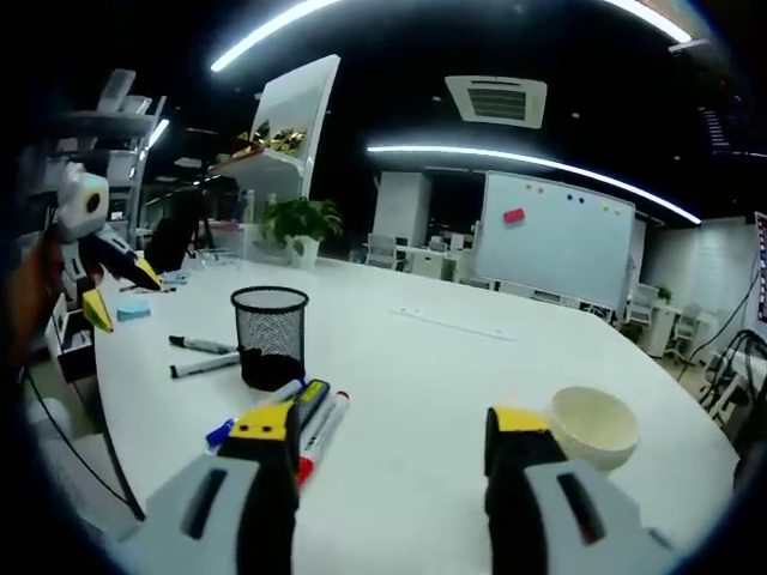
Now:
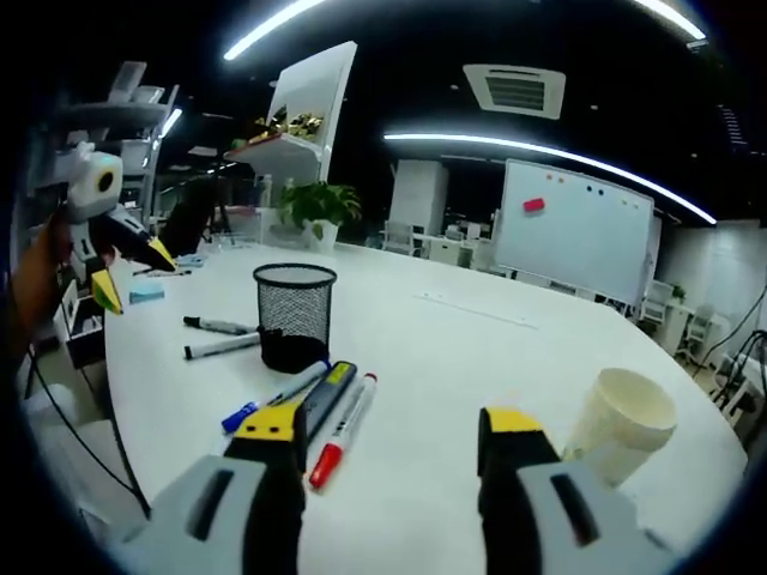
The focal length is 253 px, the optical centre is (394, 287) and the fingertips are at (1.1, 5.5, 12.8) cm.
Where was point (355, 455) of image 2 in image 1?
[326, 467]
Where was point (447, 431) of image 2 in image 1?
[418, 445]
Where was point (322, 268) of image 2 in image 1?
[296, 291]
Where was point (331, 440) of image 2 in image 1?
[303, 453]
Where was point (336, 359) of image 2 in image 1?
[310, 378]
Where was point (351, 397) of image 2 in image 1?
[322, 414]
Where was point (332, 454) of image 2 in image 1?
[304, 466]
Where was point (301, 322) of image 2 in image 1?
[278, 342]
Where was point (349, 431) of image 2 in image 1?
[320, 446]
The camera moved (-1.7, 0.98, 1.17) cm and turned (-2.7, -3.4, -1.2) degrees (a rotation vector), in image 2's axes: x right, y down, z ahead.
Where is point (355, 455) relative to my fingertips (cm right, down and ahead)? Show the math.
Same point in image 1: (326, 467)
Lens distortion: too large to triangulate
Depth by eye: about 15.2 cm
Right of the camera: about -2.8 cm
Down from the camera: about 12.1 cm
From the fingertips = (right, down, depth) - fingertips = (-2.8, 12.1, 15.2) - (1.1, 5.5, 12.8) = (-3.9, 6.6, 2.4) cm
Between the fingers? no
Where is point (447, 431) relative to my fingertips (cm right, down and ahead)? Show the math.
Same point in image 1: (418, 445)
Lens distortion: too large to triangulate
Depth by eye: about 18.6 cm
Right of the camera: about 4.5 cm
Down from the camera: about 12.2 cm
From the fingertips = (right, down, depth) - fingertips = (4.5, 12.2, 18.6) - (1.1, 5.5, 12.8) = (3.4, 6.7, 5.8) cm
Between the fingers? no
